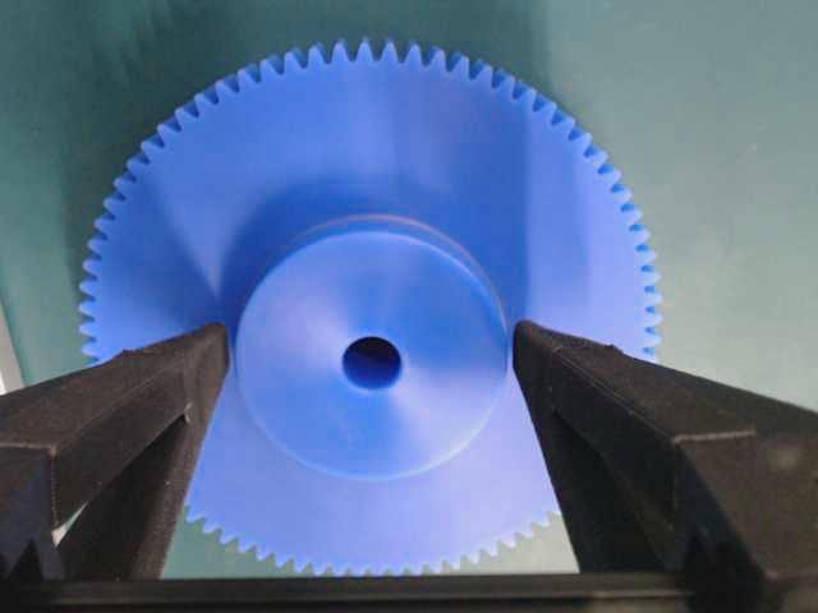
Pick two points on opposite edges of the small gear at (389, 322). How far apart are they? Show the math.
Real size ~ 12.5 cm
Edges: (236, 75), (519, 531)
Size in pixels = sqrt((519 - 236)**2 + (531 - 75)**2) = 537 px
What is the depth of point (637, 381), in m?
0.117
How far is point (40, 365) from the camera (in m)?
0.196
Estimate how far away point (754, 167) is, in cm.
18.3
